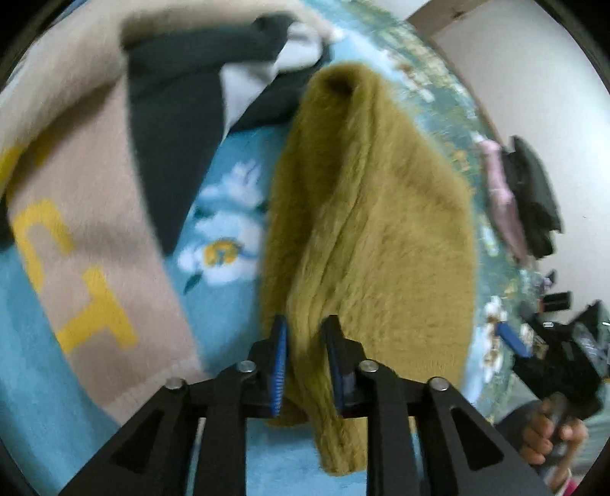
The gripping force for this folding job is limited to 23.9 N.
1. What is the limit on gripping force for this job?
The gripping force is limited to 23.9 N.
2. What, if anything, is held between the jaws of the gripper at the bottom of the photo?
Part of a fuzzy, mustard-coloured cloth
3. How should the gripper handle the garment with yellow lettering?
It should pinch a fold of the fabric gently and lift it slowly to avoid snagging or stretching it.
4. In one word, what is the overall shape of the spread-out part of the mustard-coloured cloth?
Rectangular
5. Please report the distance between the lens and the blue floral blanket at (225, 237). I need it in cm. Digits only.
14.9
